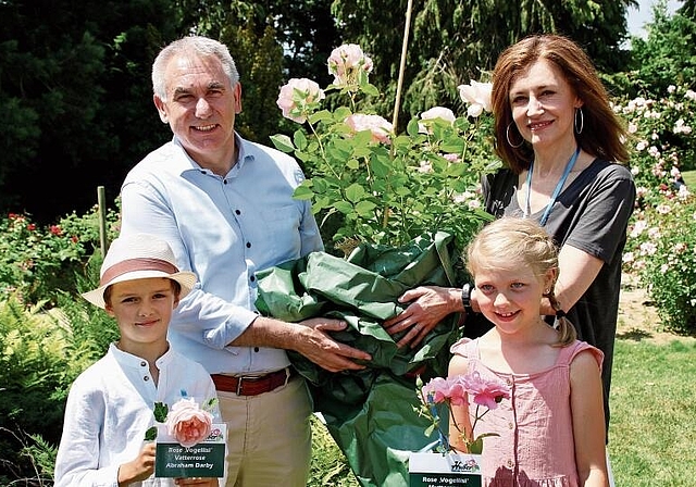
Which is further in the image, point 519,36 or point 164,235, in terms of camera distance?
point 519,36

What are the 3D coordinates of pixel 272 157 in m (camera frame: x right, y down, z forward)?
(-0.22, -0.26, 2.39)

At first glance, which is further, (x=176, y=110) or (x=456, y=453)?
(x=176, y=110)

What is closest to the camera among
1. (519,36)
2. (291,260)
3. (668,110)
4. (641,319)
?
(291,260)

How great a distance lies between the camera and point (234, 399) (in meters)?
2.21

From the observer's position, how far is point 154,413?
67.2 inches

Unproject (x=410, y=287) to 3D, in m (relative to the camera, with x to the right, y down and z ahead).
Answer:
(0.16, 0.11, 2.06)

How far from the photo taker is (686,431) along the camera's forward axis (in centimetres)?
501

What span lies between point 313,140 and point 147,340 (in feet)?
2.23

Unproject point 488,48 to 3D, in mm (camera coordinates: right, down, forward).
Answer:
(2653, -3677, 15211)

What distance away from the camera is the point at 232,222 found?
2.22 meters

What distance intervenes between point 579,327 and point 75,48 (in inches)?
418

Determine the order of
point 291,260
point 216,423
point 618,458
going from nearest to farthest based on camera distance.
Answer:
point 216,423 < point 291,260 < point 618,458

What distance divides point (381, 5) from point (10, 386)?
522 inches

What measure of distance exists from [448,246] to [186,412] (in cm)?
82

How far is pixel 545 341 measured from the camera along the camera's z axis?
6.30 feet

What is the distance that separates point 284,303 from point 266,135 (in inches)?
415

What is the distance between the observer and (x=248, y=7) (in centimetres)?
1766

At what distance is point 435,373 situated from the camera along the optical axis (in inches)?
83.4

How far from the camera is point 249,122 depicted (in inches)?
491

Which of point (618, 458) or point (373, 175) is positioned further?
point (618, 458)

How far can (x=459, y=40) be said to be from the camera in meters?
15.4

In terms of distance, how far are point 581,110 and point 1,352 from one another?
138 inches
